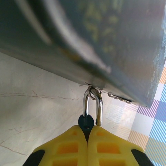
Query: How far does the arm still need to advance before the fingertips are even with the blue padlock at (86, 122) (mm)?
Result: approx. 5 millimetres
